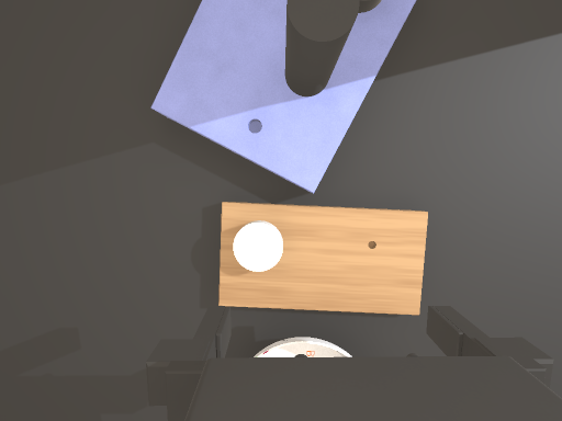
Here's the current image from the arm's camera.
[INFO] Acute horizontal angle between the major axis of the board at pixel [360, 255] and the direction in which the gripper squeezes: 3°
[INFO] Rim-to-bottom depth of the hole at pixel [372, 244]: 5 mm
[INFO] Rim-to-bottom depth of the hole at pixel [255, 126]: 6 mm
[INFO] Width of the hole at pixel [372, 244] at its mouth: 5 mm
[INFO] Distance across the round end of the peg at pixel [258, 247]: 30 mm
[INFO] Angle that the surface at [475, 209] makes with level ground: 0°
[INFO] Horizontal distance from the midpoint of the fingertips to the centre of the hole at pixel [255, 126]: 104 mm
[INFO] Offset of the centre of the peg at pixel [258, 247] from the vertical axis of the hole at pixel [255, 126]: 73 mm
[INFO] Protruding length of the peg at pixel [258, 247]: 10 mm
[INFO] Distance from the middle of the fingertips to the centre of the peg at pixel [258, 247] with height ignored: 44 mm
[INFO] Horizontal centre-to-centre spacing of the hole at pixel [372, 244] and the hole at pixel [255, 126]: 104 mm
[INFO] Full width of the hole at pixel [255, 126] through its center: 8 mm
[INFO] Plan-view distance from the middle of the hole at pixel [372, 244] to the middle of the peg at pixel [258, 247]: 72 mm
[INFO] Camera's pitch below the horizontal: 85°
